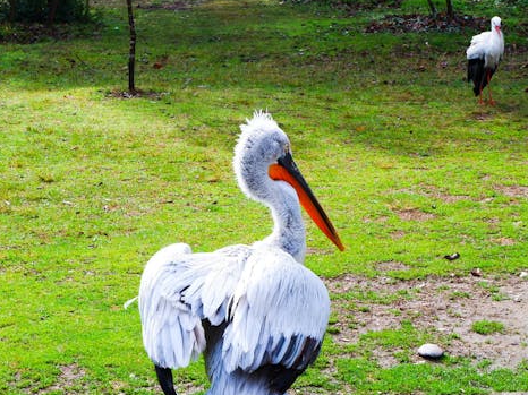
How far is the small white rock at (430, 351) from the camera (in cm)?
618.4
